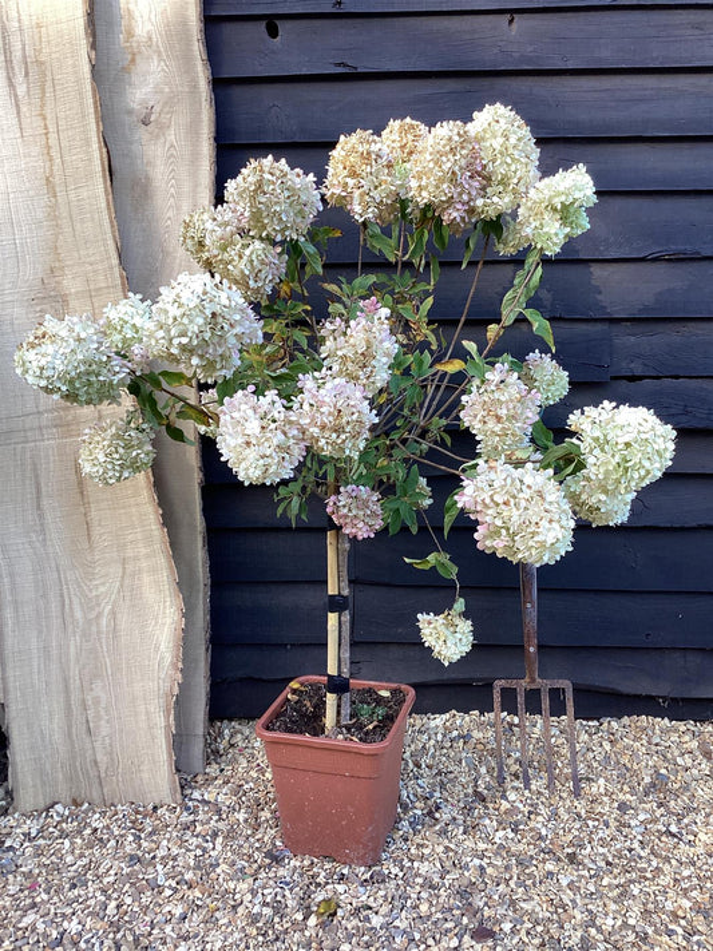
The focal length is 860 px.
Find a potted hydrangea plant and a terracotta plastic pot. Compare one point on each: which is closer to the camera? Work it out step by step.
Potted hydrangea plant: pixel (364, 399), depth ≈ 141.6 cm
Terracotta plastic pot: pixel (336, 785), depth ≈ 166.9 cm
Comparison: 141.6 < 166.9
Closer to the camera: potted hydrangea plant
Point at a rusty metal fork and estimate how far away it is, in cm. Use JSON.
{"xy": [533, 685], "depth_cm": 194.9}
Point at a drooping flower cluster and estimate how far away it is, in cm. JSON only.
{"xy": [616, 459], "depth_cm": 139.6}
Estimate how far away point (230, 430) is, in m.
1.36
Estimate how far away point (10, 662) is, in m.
1.93
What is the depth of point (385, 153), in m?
1.52
